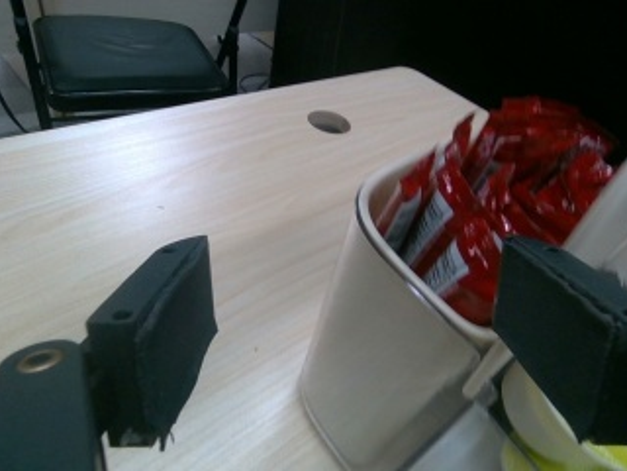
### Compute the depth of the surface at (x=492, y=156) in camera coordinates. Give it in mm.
175

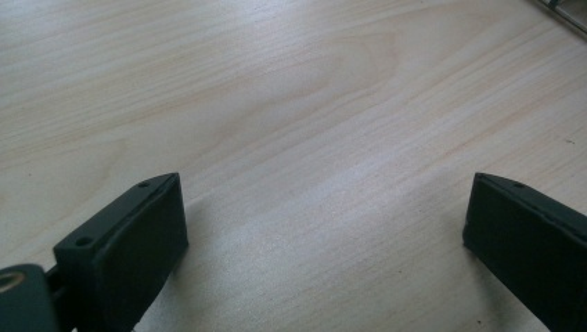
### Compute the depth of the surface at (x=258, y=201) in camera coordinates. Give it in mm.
107

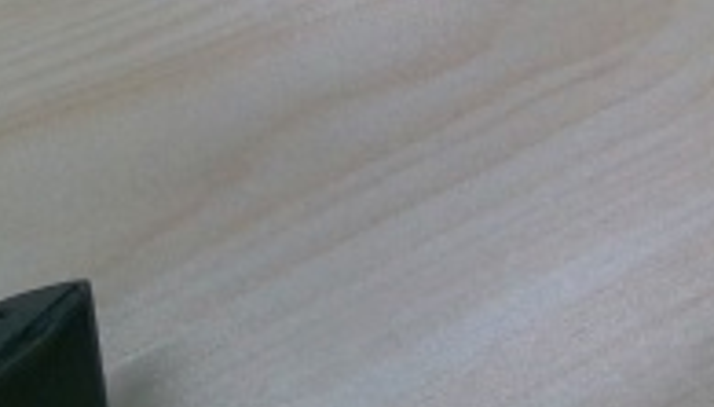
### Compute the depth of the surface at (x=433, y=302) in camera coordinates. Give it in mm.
108

